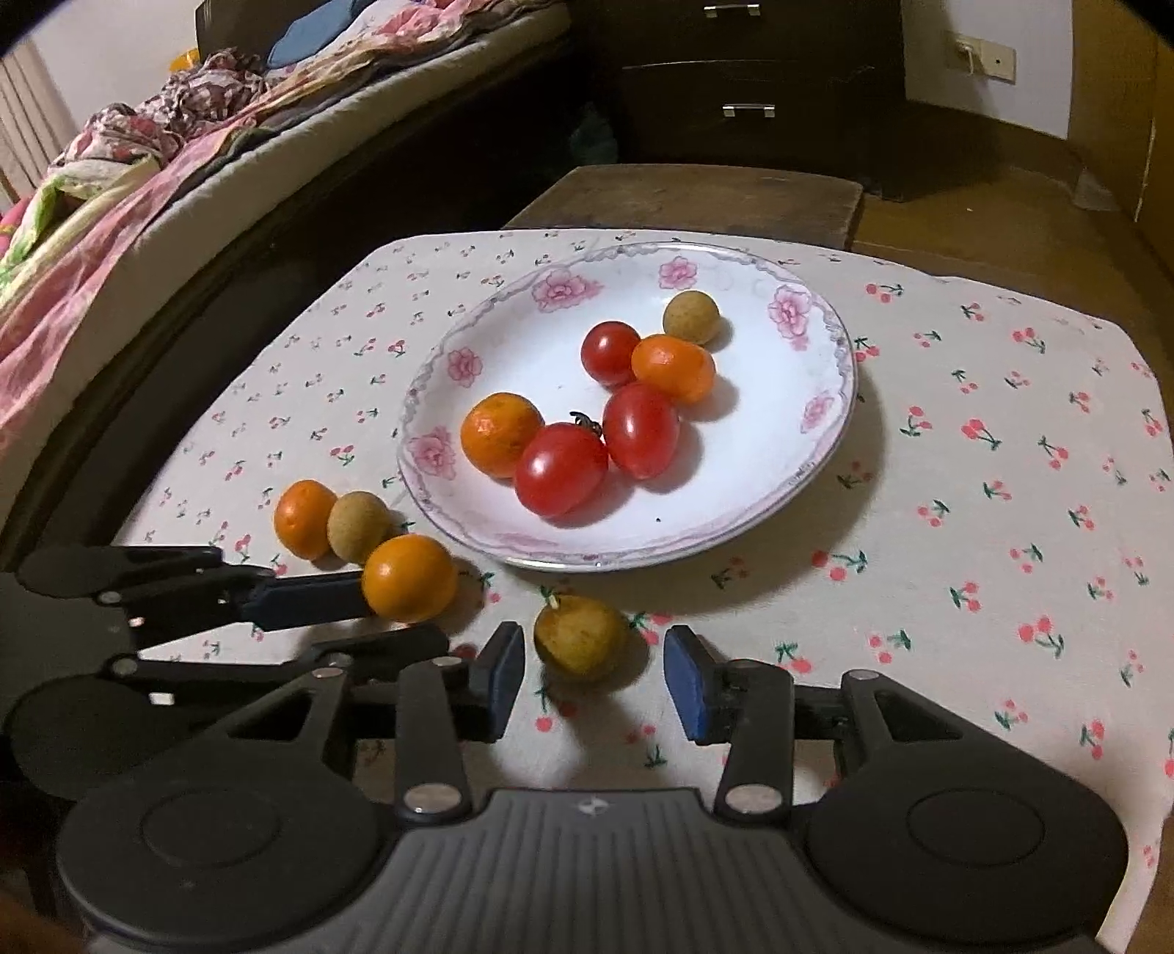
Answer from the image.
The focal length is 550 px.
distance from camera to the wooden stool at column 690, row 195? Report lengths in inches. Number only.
14.8
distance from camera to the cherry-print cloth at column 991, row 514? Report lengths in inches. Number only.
6.4
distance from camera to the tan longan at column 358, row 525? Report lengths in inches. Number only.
8.3
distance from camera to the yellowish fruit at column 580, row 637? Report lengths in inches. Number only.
6.3
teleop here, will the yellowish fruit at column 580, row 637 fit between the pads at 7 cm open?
yes
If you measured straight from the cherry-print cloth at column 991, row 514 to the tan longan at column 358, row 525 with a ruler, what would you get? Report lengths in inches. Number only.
9.8
